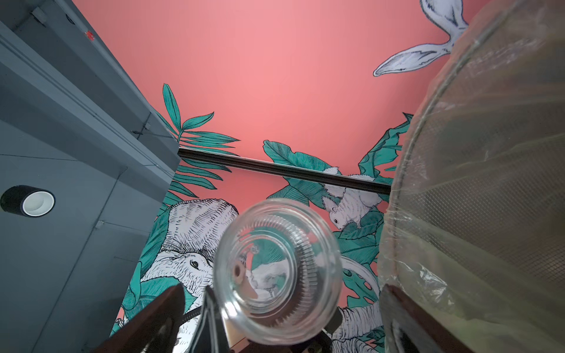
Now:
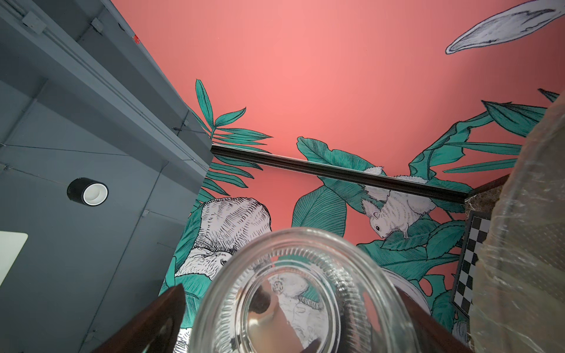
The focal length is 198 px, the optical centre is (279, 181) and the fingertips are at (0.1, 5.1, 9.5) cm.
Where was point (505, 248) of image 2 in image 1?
[397, 211]
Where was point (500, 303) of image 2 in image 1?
[393, 247]
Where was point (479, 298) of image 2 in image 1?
[382, 246]
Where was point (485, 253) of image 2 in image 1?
[387, 216]
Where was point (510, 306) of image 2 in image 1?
[397, 247]
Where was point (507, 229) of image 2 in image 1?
[398, 198]
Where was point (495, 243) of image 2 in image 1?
[392, 209]
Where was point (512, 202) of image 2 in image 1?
[400, 180]
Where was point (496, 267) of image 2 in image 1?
[392, 225]
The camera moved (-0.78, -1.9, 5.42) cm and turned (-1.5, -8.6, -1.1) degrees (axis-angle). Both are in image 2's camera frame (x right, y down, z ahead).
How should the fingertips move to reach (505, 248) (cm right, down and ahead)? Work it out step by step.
Match in image 1: (397, 211)
Lens distortion: small
Corrected for the turn = (397, 211) rotated by (1.5, 8.6, 1.1) degrees = (440, 212)
Disparity in x = 440 - 505 = -65 px
Pixels from centre = 440 - 279 = 161 px
Depth = (focal length * move right - pixels from centre * move ahead) / disparity = (198 * (-0.78) - 161 * 5.42) / (-65) = (-154.44 - 872.62) / (-65) = -1027.06 / (-65) = 15.8 cm
Right of the camera ~ 18.1 cm
Down from the camera ~ 5.0 cm
Offset = (right, down, depth) - fingertips = (18.1, 5.0, 15.8) - (0.1, 5.1, 9.5) = (18.0, -0.1, 6.3) cm
Between the fingers? no
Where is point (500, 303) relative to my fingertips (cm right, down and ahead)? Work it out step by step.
Match in image 1: (393, 247)
Lens distortion: small
Corrected for the turn = (393, 247) rotated by (1.5, 8.6, 1.1) degrees = (434, 251)
Disparity in x = 434 - 500 = -66 px
Pixels from centre = 434 - 279 = 155 px
Depth = (focal length * move right - pixels from centre * move ahead) / disparity = (198 * (-0.78) - 155 * 5.42) / (-66) = (-154.44 - 840.1) / (-66) = -994.54 / (-66) = 15.1 cm
Right of the camera ~ 17.0 cm
Down from the camera ~ 8.7 cm
Offset = (right, down, depth) - fingertips = (17.0, 8.7, 15.1) - (0.1, 5.1, 9.5) = (16.9, 3.6, 5.6) cm
Between the fingers? no
